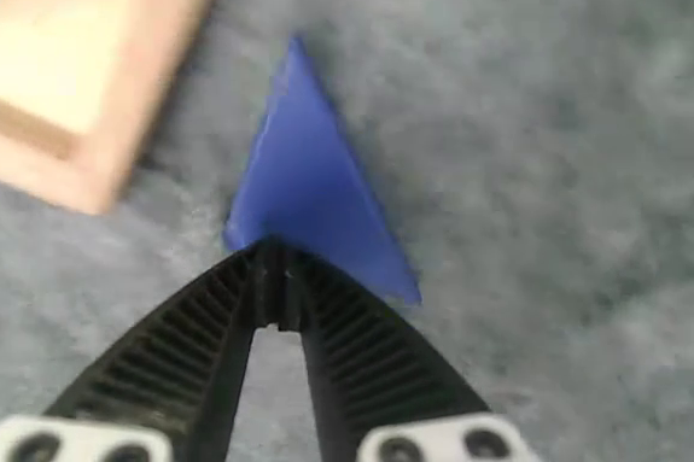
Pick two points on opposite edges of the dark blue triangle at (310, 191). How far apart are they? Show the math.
Physical span ≈ 3.5 cm
Endpoints: (223, 233), (362, 167)
Span in the image = √((362 − 223)² + (233 − 167)²) = 154 px
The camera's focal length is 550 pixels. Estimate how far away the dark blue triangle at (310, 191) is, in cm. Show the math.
Distance = focal length × physical span / span in the image = 550 × 3.5 / 154 = 12.5 cm
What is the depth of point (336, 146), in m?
0.117
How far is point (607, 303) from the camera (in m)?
0.132
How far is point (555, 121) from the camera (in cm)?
11.7
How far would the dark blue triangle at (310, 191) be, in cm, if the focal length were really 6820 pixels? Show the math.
Distance = focal length × physical span / span in the image = 6820 × 3.5 / 154 = 155.0 cm
